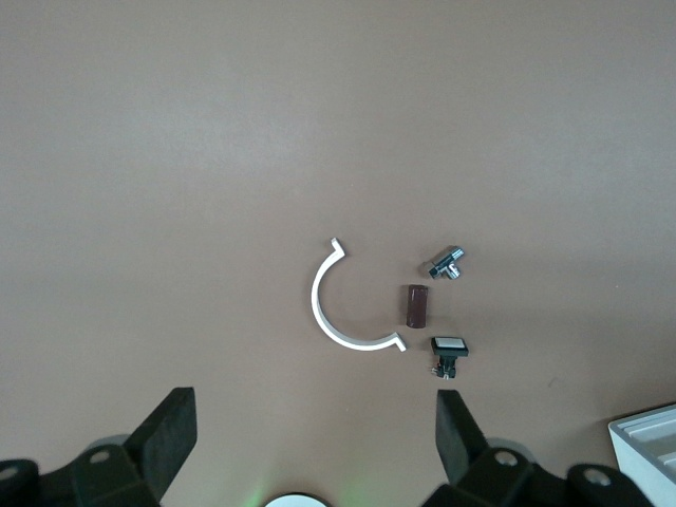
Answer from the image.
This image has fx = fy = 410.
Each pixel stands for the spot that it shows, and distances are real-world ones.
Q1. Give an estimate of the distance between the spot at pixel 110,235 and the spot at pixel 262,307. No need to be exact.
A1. 261 mm.

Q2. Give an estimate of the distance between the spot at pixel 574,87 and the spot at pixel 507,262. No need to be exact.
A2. 263 mm.

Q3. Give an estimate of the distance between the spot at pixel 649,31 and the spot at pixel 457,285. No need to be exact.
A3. 433 mm.

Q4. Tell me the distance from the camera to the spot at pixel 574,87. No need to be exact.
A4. 572 mm.

